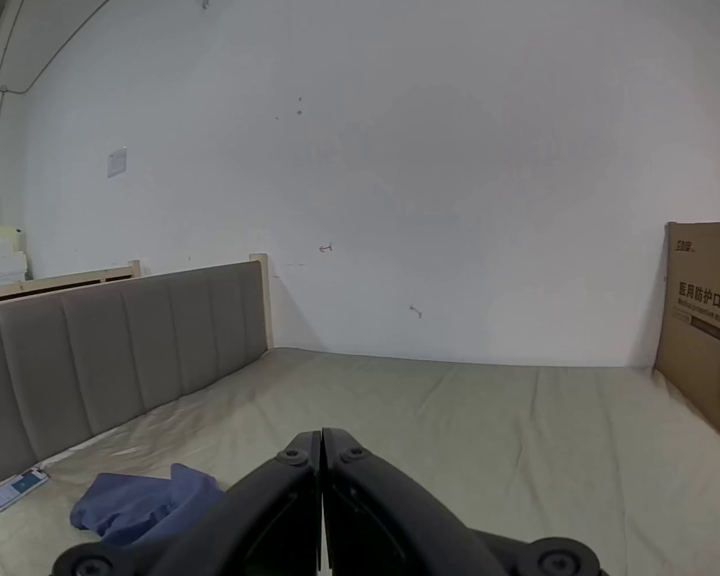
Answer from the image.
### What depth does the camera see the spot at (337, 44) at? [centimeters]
around 105.4 centimeters

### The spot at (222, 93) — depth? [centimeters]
around 123.7 centimeters

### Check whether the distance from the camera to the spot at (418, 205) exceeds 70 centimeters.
yes

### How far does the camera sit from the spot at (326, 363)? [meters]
around 1.102 meters

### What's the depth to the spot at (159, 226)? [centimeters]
around 144.2 centimeters

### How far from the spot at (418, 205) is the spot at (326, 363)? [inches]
around 24.4 inches

